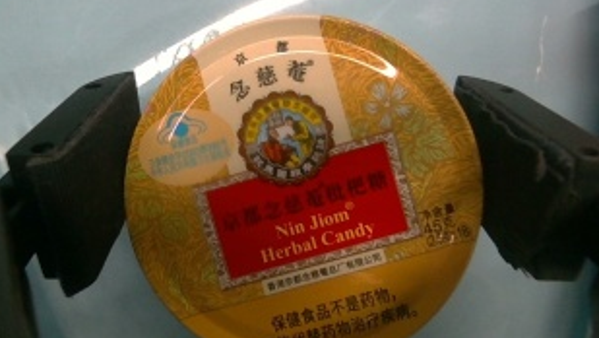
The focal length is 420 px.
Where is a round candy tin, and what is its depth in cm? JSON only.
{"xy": [303, 173], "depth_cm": 7.3}
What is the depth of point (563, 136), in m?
0.069
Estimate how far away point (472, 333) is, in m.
0.106
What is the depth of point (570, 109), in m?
0.105
